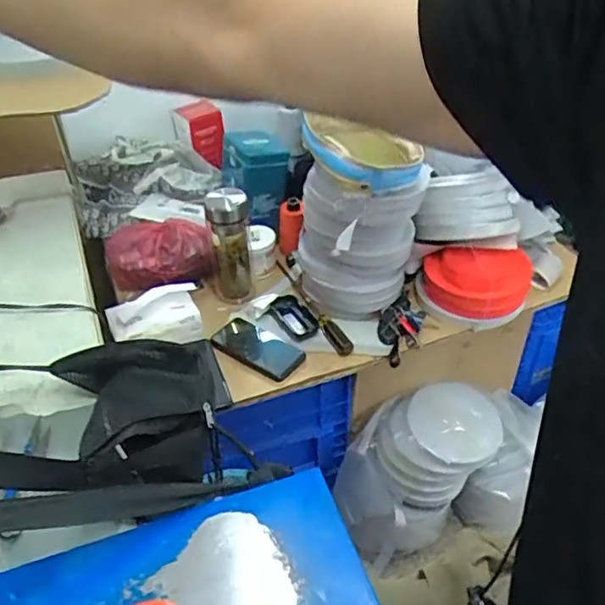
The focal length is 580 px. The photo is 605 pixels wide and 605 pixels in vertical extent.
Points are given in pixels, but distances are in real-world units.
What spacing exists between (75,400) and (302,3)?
436mm

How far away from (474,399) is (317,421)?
32.2 centimetres

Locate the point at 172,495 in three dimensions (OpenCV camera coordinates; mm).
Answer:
(-96, 142, 423)

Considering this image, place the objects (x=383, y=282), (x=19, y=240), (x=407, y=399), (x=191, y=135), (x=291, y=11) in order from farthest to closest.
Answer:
(x=191, y=135)
(x=407, y=399)
(x=383, y=282)
(x=19, y=240)
(x=291, y=11)

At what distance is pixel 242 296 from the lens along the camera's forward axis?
1138mm

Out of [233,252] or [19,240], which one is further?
[233,252]

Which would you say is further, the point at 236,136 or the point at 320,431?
the point at 236,136

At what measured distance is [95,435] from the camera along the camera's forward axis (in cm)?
45.2

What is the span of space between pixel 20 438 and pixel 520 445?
0.956 meters

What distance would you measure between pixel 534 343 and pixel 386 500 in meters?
0.512

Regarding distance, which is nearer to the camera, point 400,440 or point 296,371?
point 296,371

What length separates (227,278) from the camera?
1.098m

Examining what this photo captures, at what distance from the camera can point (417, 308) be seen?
106.4 centimetres

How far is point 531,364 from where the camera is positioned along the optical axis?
132.3 cm

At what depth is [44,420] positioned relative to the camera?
55.8 cm

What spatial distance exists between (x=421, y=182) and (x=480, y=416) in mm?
480

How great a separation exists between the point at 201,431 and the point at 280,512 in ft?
0.357

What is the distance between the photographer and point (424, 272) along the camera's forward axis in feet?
3.604

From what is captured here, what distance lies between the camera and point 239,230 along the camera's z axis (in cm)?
104.1

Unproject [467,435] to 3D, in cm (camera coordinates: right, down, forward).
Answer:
(30.8, 24.9, 107.6)

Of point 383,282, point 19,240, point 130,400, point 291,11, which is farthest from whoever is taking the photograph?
point 383,282

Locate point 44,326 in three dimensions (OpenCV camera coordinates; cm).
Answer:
(-29.8, 2.8, 66.5)

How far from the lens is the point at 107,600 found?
0.386m
